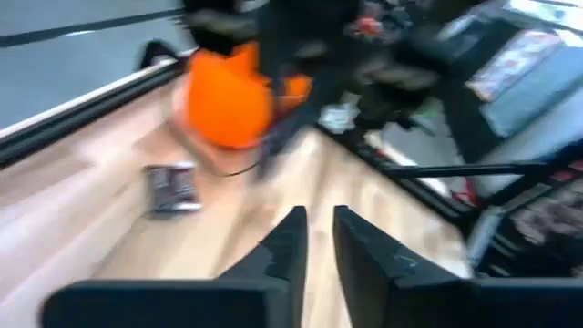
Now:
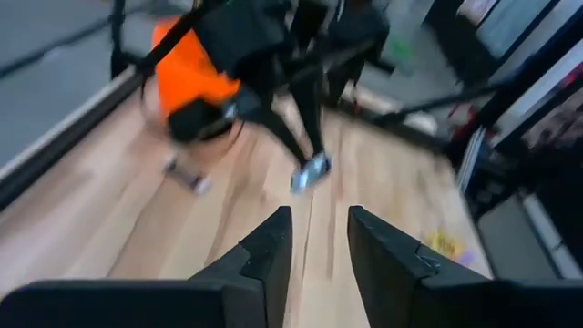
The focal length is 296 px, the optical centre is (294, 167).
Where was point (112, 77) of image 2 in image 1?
[140, 68]
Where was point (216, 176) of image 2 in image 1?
[227, 195]
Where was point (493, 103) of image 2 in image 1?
[520, 183]
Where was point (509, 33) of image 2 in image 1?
[513, 118]
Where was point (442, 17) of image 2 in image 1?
[450, 89]
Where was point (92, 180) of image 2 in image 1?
[91, 170]
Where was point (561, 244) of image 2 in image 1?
out of view
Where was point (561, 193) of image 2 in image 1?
hidden
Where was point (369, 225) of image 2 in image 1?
on the gripper
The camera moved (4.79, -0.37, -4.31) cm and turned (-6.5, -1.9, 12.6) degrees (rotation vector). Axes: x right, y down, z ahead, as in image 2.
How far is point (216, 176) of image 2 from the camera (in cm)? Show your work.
Match in image 1: (227, 195)
Lens distortion: small
Without the rotation = (227, 195) rotated by (6.5, 1.9, -12.6) degrees = (242, 174)
Shift in x = 242 - 216 = 26 px
Pixels from centre = 242 - 294 = -52 px
Depth = (focal length * move right - pixels from centre * move ahead) / shift = (296 * 4.79 - (-52) * (-4.31)) / 26 = (1417.84 - 224.12) / 26 = 1193.72 / 26 = 45.9 cm
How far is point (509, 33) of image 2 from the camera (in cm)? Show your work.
Match in image 1: (513, 118)
Lens distortion: small
Without the rotation = (513, 118) rotated by (6.5, 1.9, -12.6) degrees = (516, 30)
Shift in x = 516 - 509 = 7 px, too small to triangulate
Estimated depth ≈ 347.1 cm
